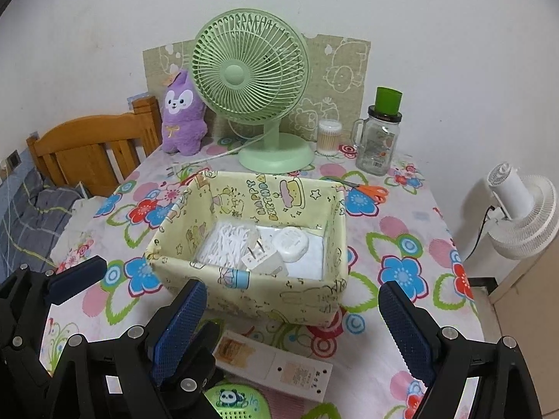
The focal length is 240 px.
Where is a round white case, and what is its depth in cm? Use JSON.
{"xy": [292, 244], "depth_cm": 31.2}
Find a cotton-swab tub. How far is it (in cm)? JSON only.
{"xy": [329, 138], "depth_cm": 52.0}
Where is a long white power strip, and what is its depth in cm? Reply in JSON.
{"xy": [275, 367], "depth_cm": 20.3}
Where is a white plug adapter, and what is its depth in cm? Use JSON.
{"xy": [261, 263], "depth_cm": 25.8}
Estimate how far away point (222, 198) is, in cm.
33.0
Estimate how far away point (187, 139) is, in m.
0.514
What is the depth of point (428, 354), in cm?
6.1
